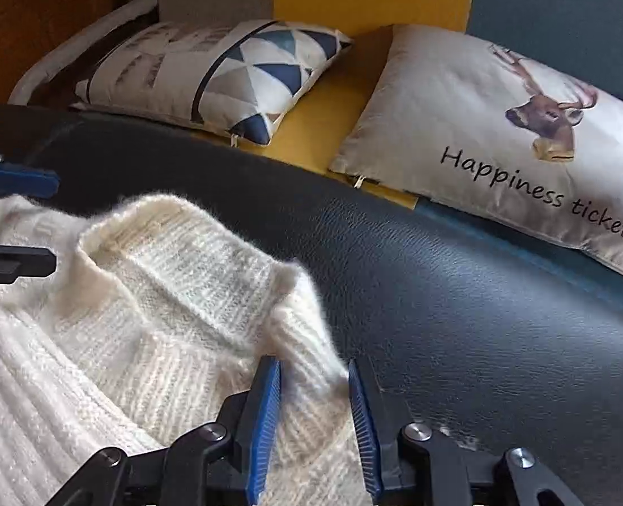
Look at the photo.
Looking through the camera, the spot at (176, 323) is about 14.3cm away.
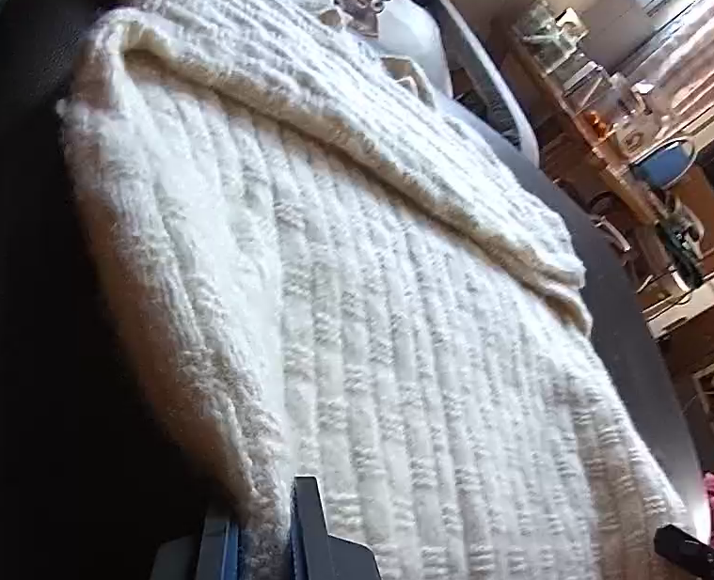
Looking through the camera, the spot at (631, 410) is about 55.5cm away.
